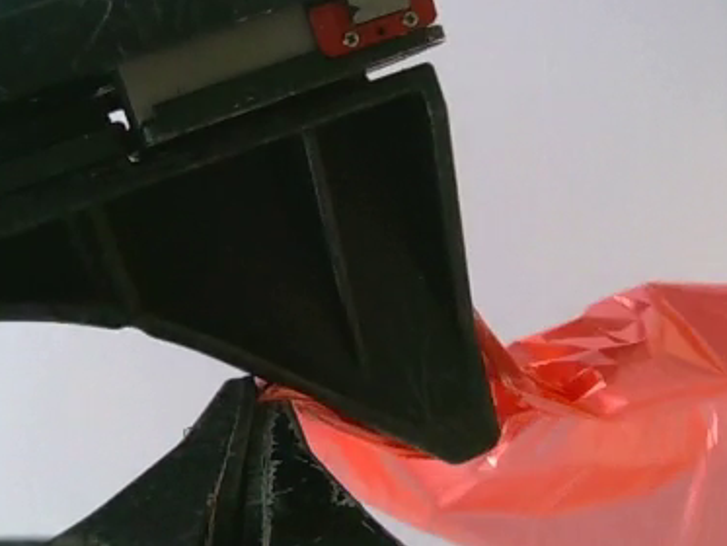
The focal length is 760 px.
Question: What is the distance between the camera and the spot at pixel 589,254?
Answer: 616 millimeters.

Question: Depth of the spot at pixel 98,275 from the viewer?
Answer: 117 millimeters.

Question: Work out how far the spot at pixel 704,32 is from the camera's viewpoint.
Answer: 639 millimeters.

